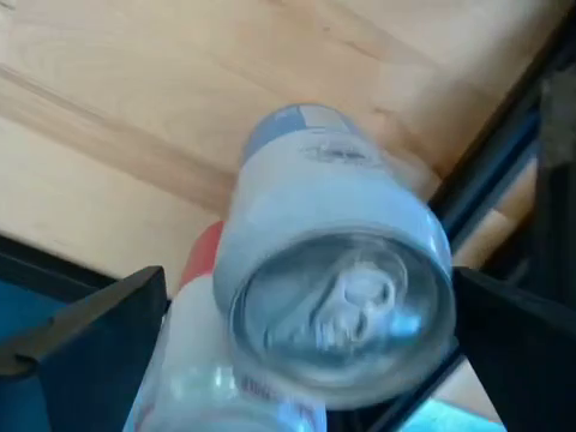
Out of the surface at column 427, row 112 and the surface at column 310, row 365, which one is the farther away? Answer: The surface at column 427, row 112 is farther.
Estimate the camera's range to the surface at column 60, row 243. Answer: It's 229 millimeters away.
Identify whichever of the surface at column 246, row 19 and the surface at column 472, row 139 lies farther from the camera. Answer: The surface at column 472, row 139 is deeper.
How far apart are the surface at column 427, row 112 and the surface at column 190, row 30 in real space, point to point? Answer: Around 124 millimeters.
Tell me the distance from the viewpoint to the surface at column 467, row 124. Answer: Roughly 205 millimeters.
